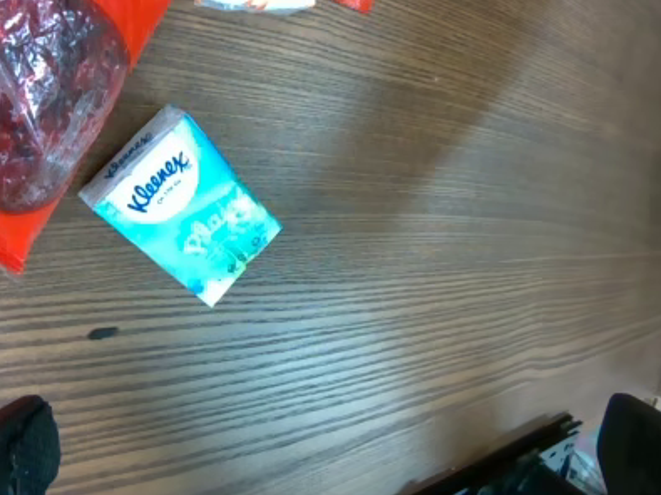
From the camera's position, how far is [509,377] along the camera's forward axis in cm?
54.3

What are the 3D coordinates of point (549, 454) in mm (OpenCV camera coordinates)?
(248, 234, 619)

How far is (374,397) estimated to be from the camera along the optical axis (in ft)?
1.33

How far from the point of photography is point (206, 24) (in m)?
0.23

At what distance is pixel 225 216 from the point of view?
22.9 cm

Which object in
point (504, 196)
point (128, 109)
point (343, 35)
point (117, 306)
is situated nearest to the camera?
point (128, 109)

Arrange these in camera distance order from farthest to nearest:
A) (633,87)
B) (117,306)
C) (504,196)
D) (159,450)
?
(633,87) > (504,196) > (159,450) > (117,306)

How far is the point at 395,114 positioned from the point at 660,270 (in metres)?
0.59

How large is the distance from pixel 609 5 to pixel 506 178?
0.16 metres

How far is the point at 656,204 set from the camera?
2.073ft

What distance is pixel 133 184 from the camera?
20.2 cm

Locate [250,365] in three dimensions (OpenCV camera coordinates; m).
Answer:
(-0.046, 0.068, 0.314)

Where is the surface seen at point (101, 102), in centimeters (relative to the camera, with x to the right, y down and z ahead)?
(-7.5, -4.7, 17.5)

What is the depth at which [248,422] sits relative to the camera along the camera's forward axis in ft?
1.08

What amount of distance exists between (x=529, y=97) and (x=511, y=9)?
0.235 ft

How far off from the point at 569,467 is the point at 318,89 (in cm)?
60.8

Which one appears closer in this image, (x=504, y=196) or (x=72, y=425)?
(x=72, y=425)

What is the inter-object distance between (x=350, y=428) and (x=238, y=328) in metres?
0.15

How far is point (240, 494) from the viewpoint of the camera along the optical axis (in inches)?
13.75

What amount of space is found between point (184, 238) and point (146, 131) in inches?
1.77

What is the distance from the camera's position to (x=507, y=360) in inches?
20.77

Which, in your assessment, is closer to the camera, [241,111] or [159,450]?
[241,111]
